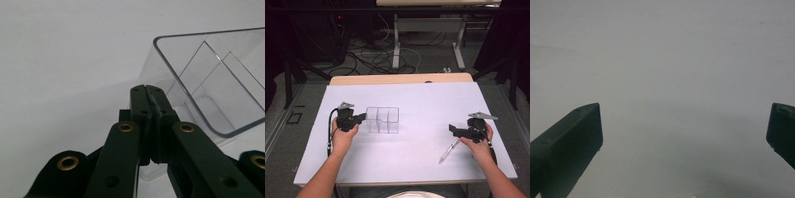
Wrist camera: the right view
distance from the point at (740, 122) to the point at (642, 87), in millimeters? Format: JSON Answer: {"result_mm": 102}
Depth reading at the point at (740, 122), in millimeters? Format: JSON Answer: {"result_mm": 147}
please estimate depth for the point at (642, 87)
[millimeters] Format: JSON Answer: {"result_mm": 192}
Of the point at (589, 124) and the point at (740, 123), which lies nearer to the camera? Format: JSON Answer: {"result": "point at (589, 124)"}
From the camera's point of view, which is nearer: the point at (705, 23) or the point at (699, 142)? Format: JSON Answer: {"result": "point at (699, 142)"}
How far does the point at (692, 110) sit from the point at (699, 142), in millimeters? Format: JSON Answer: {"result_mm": 31}
